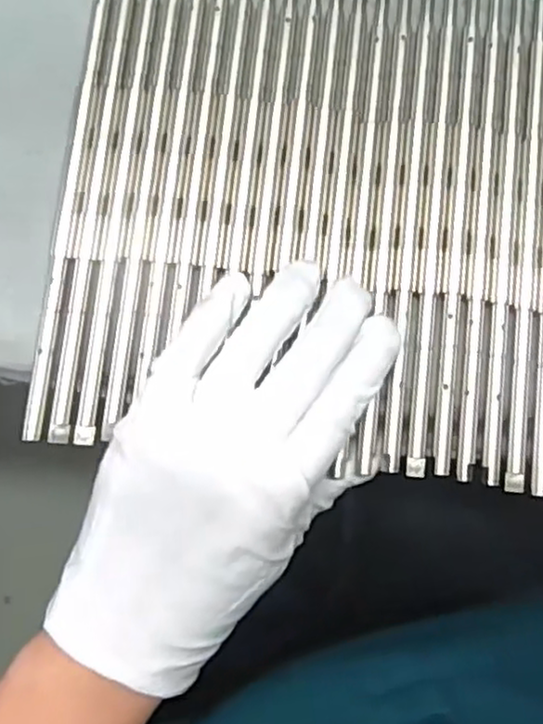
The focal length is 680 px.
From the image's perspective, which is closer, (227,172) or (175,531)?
(175,531)

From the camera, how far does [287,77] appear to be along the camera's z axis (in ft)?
0.914

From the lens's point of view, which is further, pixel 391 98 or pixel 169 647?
pixel 391 98

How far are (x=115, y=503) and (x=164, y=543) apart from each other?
0.077ft

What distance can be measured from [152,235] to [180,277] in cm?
2.1

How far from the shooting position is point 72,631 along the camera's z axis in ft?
0.827

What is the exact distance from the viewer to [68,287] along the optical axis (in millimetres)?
278

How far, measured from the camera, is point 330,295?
26.7 centimetres

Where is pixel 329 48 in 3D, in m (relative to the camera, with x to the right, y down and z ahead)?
(0.025, -0.134, 0.279)

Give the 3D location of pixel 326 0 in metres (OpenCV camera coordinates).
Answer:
(0.023, -0.157, 0.281)

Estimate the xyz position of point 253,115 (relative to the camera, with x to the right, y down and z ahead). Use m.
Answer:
(-0.007, -0.104, 0.279)

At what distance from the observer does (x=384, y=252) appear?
0.894 feet

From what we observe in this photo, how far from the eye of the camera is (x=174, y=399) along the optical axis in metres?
0.251

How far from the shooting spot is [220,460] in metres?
0.242

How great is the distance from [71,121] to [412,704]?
0.827 feet

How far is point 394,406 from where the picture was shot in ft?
0.889

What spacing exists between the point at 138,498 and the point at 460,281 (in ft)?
0.488

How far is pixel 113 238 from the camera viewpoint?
278 millimetres

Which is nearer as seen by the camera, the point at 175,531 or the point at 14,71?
the point at 175,531

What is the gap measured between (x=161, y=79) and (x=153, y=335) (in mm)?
108

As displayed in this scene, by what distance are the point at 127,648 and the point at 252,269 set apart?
0.471ft
